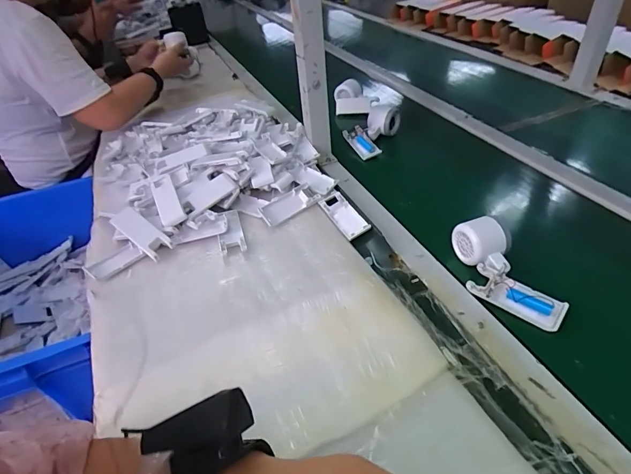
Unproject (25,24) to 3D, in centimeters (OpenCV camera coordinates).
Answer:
(-60.4, -44.3, 82.3)

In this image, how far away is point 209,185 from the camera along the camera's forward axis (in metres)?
0.64

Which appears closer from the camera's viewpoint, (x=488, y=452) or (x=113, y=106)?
(x=488, y=452)

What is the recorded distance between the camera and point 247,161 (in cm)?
69.2

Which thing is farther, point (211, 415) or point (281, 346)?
point (281, 346)

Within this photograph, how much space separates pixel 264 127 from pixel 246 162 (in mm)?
175

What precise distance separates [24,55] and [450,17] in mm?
1318

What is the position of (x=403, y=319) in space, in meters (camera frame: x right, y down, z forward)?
(0.101, 0.095, 0.453)

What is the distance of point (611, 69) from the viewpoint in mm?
988

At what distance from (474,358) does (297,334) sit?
19.7cm

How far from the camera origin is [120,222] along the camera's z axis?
1.978 ft

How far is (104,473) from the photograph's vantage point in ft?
1.05

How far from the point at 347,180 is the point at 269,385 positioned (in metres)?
0.41

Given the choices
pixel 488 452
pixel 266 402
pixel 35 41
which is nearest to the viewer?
pixel 488 452

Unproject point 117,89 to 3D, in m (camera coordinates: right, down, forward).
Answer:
(-0.465, -0.347, 0.927)

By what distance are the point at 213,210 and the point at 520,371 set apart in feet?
1.53

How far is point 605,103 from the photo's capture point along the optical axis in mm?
892

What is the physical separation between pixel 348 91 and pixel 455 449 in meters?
0.80

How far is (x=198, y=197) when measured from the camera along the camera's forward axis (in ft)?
2.09

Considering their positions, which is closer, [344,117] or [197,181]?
[197,181]

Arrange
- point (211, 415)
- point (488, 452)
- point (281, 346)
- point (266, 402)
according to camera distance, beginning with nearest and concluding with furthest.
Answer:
point (211, 415)
point (488, 452)
point (266, 402)
point (281, 346)

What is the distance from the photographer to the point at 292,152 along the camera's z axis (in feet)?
2.41

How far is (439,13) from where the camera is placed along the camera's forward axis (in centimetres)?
149.3
